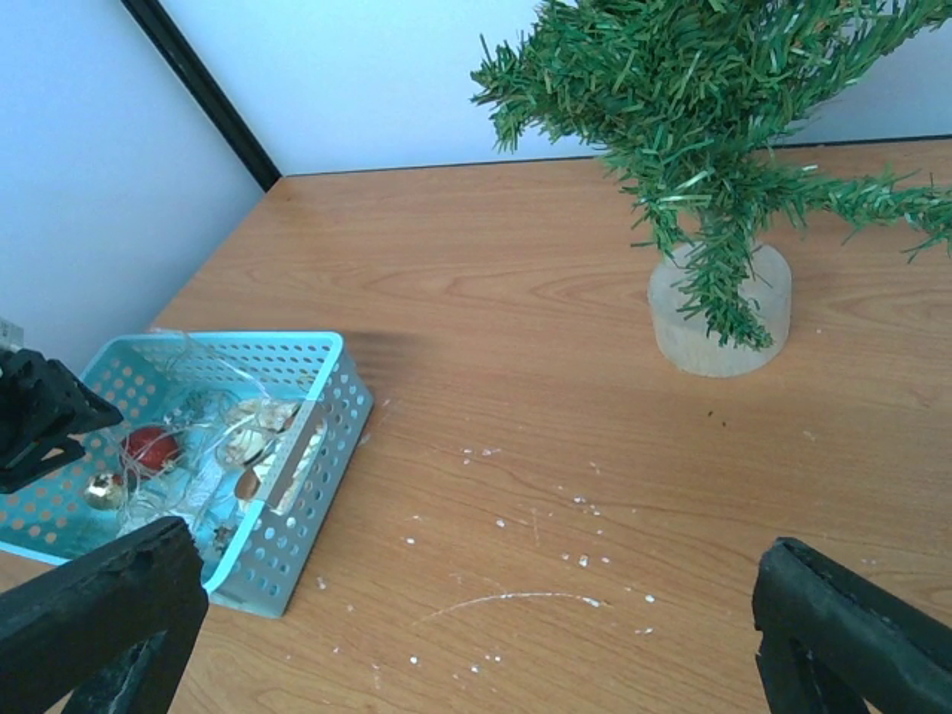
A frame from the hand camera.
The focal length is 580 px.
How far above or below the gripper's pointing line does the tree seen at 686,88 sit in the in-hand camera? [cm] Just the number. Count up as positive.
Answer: +5.8
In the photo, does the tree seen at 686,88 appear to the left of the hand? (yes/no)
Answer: No.
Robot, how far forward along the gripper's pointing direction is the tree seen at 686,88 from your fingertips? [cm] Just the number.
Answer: 21.8
